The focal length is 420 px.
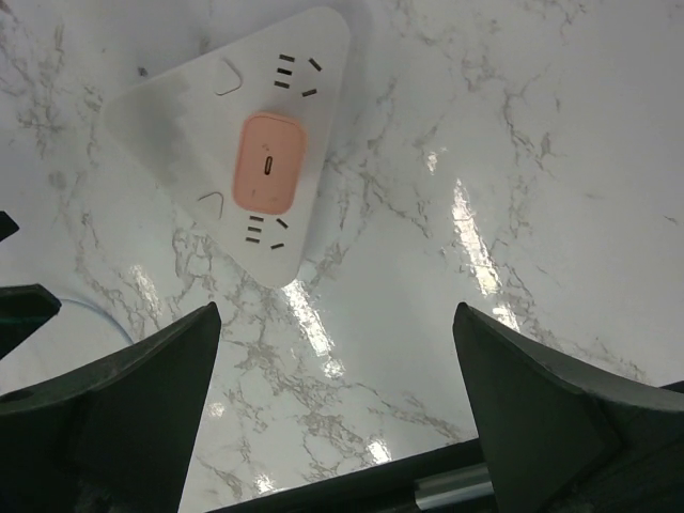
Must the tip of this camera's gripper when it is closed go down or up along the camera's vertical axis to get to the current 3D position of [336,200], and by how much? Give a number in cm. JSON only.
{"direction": "up", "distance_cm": 5.6}

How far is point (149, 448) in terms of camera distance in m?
0.096

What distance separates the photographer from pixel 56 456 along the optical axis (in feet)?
0.213

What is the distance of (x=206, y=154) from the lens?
0.217 metres

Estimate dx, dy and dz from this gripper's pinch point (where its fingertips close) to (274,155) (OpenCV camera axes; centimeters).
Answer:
(-2.6, -6.4, 2.9)

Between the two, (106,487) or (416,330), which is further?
(416,330)

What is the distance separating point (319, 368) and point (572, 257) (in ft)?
0.581

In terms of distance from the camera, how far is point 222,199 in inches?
8.86

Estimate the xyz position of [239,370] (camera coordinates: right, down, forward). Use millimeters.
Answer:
(-72, 82, 301)

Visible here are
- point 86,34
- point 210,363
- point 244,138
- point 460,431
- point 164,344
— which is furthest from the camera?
point 460,431

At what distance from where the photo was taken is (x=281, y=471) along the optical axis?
323 mm

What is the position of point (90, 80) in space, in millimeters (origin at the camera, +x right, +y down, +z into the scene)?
(-155, -109, 256)

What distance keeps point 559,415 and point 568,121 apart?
200mm

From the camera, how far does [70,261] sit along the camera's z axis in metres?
0.295

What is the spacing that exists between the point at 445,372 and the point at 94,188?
26.4cm

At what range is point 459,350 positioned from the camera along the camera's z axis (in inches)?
5.61

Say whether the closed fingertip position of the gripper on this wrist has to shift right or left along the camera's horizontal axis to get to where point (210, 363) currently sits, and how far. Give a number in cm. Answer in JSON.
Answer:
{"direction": "left", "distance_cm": 4.2}

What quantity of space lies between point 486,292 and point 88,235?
27.0 cm

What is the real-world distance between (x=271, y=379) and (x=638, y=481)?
10.32 inches

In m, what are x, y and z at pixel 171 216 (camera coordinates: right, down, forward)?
(-0.111, -0.027, 0.274)

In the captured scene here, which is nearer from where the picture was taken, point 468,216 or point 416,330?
point 468,216

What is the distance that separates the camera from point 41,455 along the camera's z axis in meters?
0.062

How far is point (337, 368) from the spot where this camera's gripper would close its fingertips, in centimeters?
15.2

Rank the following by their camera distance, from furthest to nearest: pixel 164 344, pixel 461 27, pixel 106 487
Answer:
pixel 461 27 → pixel 164 344 → pixel 106 487

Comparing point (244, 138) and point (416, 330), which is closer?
point (244, 138)

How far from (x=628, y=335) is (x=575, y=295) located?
4.3cm

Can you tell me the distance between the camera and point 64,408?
0.220ft
